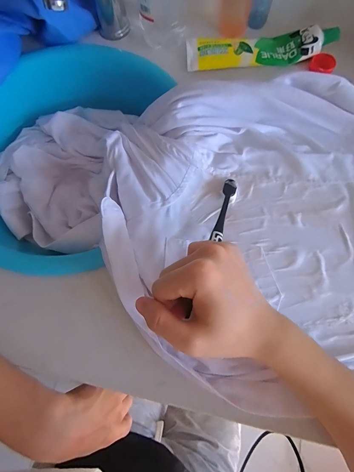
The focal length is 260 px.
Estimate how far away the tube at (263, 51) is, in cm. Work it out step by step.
Opposite edges: (186, 57), (338, 40)
Actual size ≈ 21.3 cm
Size in the image = √((338 - 186)² + (57 - 40)²) = 153 px
Depth = focal length · actual size / size in the image = 260 · 21.3 / 153 = 36.2 cm
